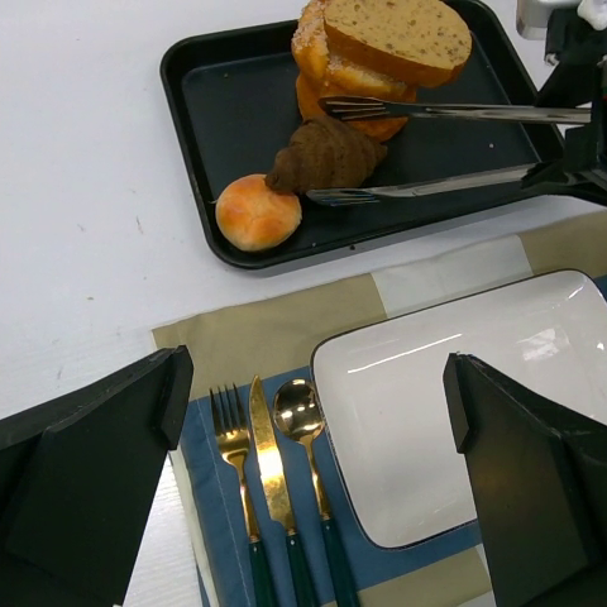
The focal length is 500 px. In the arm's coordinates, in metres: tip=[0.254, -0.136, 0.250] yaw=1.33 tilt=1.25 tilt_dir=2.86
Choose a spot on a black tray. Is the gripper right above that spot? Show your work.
Black tray: pixel (215, 114)
Where the gripper would land: (287, 444)
Offset right in the image: about -0.079 m
Offset up in the image: about 0.293 m
Image right, in the arm's axes = (cos(yaw), sin(yaw)) = (cos(1.33), sin(1.33)) = (0.238, 0.971)
Image up, in the arm's axes = (-sin(yaw), cos(yaw)) = (-0.971, 0.238)
Move = offset right * image right + offset up * image up = -0.079 * (0.238, 0.971) + 0.293 * (-0.971, 0.238) = (-0.303, -0.007) m
Target = tip + move = (0.254, -0.136) + (-0.303, -0.007) = (-0.049, -0.143) m
Distance to move = sqrt((-0.303)^2 + (-0.007)^2) = 0.303 m
Lined up (within 0.02 m)? 0.303 >= 0.02, so no
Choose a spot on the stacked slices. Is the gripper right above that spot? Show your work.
Stacked slices: pixel (392, 34)
Where the gripper would land: (287, 444)
Offset right in the image: about 0.062 m
Offset up in the image: about 0.284 m
Image right, in the arm's axes = (cos(yaw), sin(yaw)) = (cos(1.33), sin(1.33)) = (0.238, 0.971)
Image up, in the arm's axes = (-sin(yaw), cos(yaw)) = (-0.971, 0.238)
Move = offset right * image right + offset up * image up = 0.062 * (0.238, 0.971) + 0.284 * (-0.971, 0.238) = (-0.261, 0.128) m
Target = tip + move = (0.254, -0.136) + (-0.261, 0.128) = (-0.007, -0.008) m
Distance to move = sqrt((-0.261)^2 + 0.128^2) = 0.291 m
Lined up (within 0.02 m)? 0.291 >= 0.02, so no
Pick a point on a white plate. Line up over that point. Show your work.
White plate: pixel (406, 417)
Where the gripper would land: (287, 444)
Offset right in the image: about 0.088 m
Offset up in the image: about 0.020 m
Image right, in the arm's axes = (cos(yaw), sin(yaw)) = (cos(1.33), sin(1.33)) = (0.238, 0.971)
Image up, in the arm's axes = (-sin(yaw), cos(yaw)) = (-0.971, 0.238)
Move = offset right * image right + offset up * image up = 0.088 * (0.238, 0.971) + 0.020 * (-0.971, 0.238) = (0.002, 0.090) m
Target = tip + move = (0.254, -0.136) + (0.002, 0.090) = (0.256, -0.046) m
Distance to move = sqrt(0.002^2 + 0.090^2) = 0.090 m
Lined up before the move (within 0.02 m)? 0.090 >= 0.02, so no
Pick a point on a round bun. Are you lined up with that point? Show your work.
Round bun: pixel (257, 211)
Where the gripper would land: (287, 444)
Offset right in the image: about -0.032 m
Offset up in the image: about 0.171 m
Image right, in the arm's axes = (cos(yaw), sin(yaw)) = (cos(1.33), sin(1.33)) = (0.238, 0.971)
Image up, in the arm's axes = (-sin(yaw), cos(yaw)) = (-0.971, 0.238)
Move = offset right * image right + offset up * image up = -0.032 * (0.238, 0.971) + 0.171 * (-0.971, 0.238) = (-0.174, 0.010) m
Target = tip + move = (0.254, -0.136) + (-0.174, 0.010) = (0.080, -0.126) m
Distance to move = sqrt((-0.174)^2 + 0.010^2) = 0.174 m
Lined up (within 0.02 m)? 0.174 >= 0.02, so no
